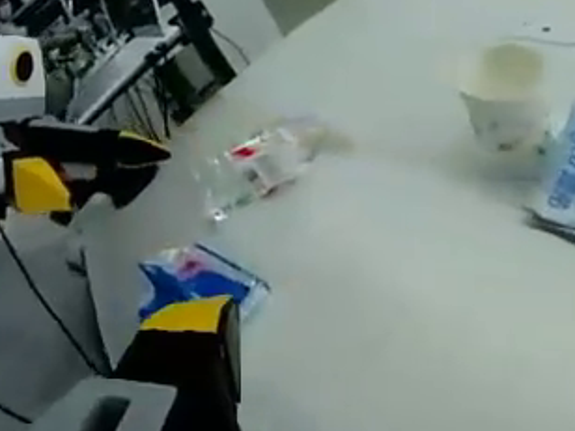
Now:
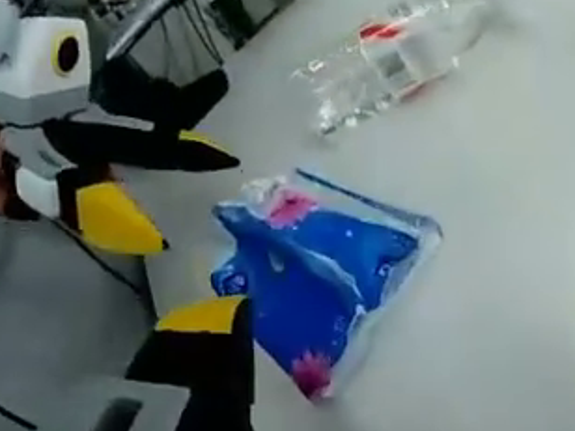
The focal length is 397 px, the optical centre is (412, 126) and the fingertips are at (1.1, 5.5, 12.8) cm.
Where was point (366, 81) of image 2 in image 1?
[236, 185]
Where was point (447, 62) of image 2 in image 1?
[292, 171]
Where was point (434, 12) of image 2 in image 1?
[277, 138]
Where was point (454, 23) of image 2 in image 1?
[293, 145]
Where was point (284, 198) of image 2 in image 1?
[186, 261]
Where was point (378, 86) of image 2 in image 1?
[246, 186]
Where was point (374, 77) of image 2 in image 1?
[243, 180]
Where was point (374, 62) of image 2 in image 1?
[241, 171]
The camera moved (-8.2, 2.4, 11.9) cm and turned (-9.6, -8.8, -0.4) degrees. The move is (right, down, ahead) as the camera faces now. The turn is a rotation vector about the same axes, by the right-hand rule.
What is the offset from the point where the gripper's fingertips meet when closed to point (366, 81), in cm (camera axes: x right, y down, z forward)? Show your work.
Same point in image 1: (236, 185)
Lens distortion: too large to triangulate
Estimated depth ≈ 25.3 cm
Right of the camera = (x - centre x) * depth / focal length = (366 - 412) * 25.3 / 397 = -2.9 cm
Down from the camera = (y - centre y) * depth / focal length = (81 - 126) * 25.3 / 397 = -2.9 cm
Offset = (right, down, depth) - fingertips = (-2.9, -2.9, 25.3) - (1.1, 5.5, 12.8) = (-4.0, -8.4, 12.5) cm
Between the fingers? no
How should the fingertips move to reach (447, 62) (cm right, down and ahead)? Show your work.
Same point in image 1: (292, 171)
Lens distortion: too large to triangulate
Estimated depth ≈ 26.6 cm
Right of the camera = (x - centre x) * depth / focal length = (447 - 412) * 26.6 / 397 = 2.3 cm
Down from the camera = (y - centre y) * depth / focal length = (62 - 126) * 26.6 / 397 = -4.3 cm
Offset = (right, down, depth) - fingertips = (2.3, -4.3, 26.6) - (1.1, 5.5, 12.8) = (1.2, -9.8, 13.8) cm
Between the fingers? no
